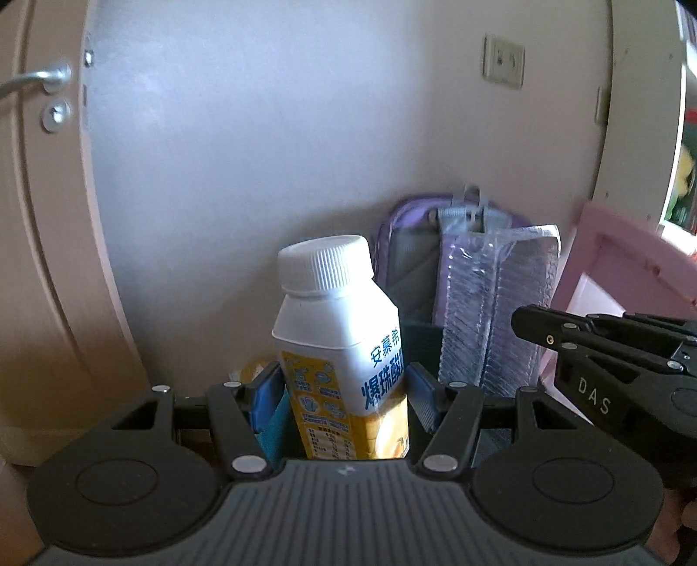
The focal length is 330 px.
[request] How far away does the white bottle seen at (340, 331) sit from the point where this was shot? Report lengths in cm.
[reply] roughly 10.8 cm
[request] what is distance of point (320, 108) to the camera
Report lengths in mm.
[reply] roughly 448 mm
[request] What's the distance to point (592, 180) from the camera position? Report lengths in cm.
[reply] roughly 53.0 cm
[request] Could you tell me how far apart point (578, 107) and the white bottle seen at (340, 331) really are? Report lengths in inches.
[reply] roughly 27.2 in
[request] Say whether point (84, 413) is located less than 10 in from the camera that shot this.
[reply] no
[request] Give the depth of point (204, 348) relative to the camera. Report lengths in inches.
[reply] roughly 26.0 in
